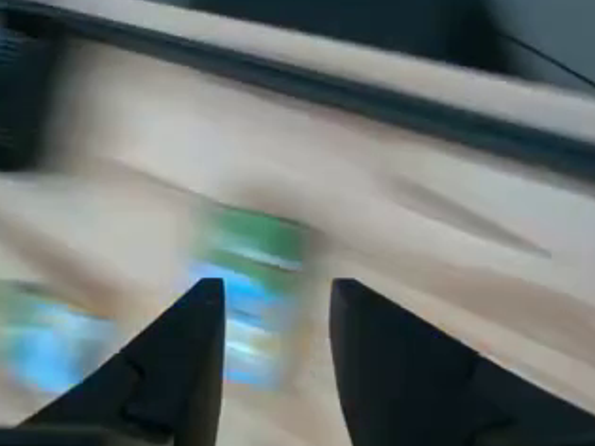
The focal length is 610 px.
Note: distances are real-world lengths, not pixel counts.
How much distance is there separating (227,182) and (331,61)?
12.2cm

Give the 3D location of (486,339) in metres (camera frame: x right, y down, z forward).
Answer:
(0.112, 0.069, 0.388)

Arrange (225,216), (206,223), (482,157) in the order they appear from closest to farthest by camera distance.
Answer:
1. (482,157)
2. (225,216)
3. (206,223)

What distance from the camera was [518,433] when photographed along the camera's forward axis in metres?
0.060

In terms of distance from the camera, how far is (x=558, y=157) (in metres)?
0.369

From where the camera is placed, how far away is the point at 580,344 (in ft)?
1.206

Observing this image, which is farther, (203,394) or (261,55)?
(261,55)

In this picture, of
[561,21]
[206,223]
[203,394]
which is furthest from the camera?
[561,21]

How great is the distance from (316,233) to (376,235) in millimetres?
44

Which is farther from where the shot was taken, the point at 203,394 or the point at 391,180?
the point at 391,180

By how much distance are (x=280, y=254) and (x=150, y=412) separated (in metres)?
0.360

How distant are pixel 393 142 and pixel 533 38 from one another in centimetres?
90.7

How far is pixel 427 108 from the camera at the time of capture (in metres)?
0.405

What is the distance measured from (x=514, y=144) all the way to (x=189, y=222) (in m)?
0.247

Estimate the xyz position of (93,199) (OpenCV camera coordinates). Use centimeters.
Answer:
(-18.7, -2.2, 54.2)

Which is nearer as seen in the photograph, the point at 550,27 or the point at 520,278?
the point at 520,278

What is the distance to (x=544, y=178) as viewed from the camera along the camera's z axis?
381 millimetres

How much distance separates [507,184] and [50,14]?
1.406 feet

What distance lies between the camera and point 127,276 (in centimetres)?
51.5

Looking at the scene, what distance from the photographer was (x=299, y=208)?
0.450 metres

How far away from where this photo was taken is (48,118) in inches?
22.01

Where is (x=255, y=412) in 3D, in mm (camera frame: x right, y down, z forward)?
(-32, 138, 452)

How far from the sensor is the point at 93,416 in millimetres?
59
